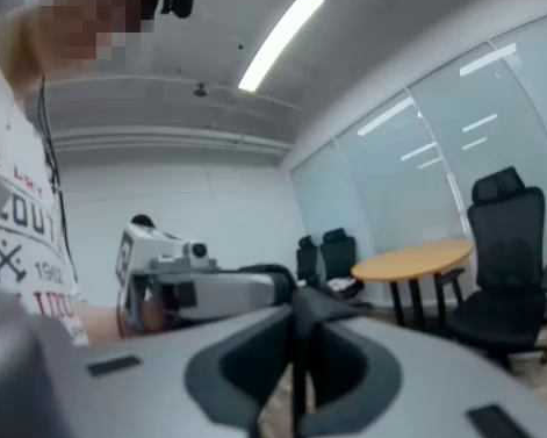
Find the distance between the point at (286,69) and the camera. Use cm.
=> Looks like 200.4 cm.
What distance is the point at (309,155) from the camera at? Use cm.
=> That's 257.9 cm.
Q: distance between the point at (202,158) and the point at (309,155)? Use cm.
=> approx 165.2 cm
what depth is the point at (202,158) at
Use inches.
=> It's roughly 102.9 in from the lens.
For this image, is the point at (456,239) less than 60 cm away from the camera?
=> no
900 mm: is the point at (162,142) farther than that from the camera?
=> yes
